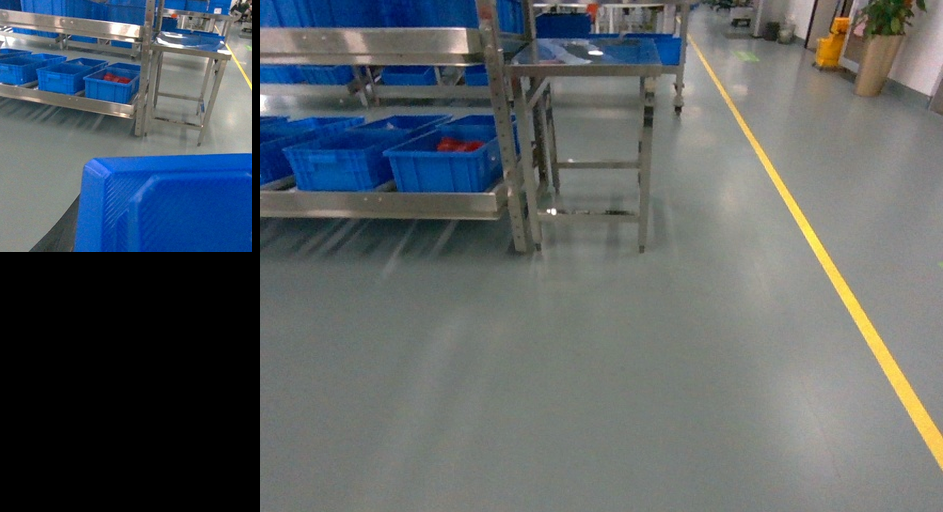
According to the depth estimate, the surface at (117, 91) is 1.62m from the camera.
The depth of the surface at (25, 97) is 1.80m.
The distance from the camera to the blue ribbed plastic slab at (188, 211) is 0.06m.
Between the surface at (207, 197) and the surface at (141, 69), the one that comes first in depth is the surface at (207, 197).
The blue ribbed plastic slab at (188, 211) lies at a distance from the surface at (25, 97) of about 1.93m.
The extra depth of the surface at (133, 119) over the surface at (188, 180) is 2.11m.
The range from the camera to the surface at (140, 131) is 1.88m.
